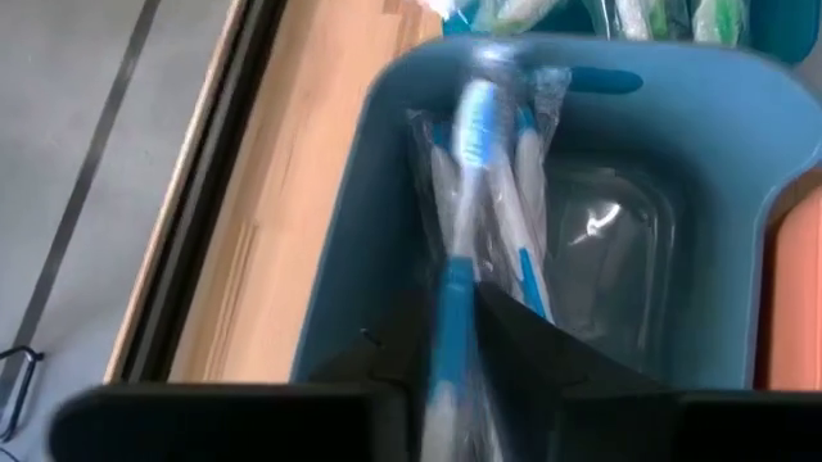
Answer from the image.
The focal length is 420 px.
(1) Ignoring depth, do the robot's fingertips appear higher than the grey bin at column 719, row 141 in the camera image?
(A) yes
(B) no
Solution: B
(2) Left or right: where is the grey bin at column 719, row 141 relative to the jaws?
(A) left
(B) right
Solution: B
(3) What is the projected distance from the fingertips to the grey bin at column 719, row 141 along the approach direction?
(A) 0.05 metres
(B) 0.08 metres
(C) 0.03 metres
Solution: A
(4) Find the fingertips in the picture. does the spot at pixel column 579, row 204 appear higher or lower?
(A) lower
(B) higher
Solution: B
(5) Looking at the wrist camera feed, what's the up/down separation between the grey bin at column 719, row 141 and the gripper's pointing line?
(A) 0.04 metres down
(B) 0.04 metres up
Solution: B
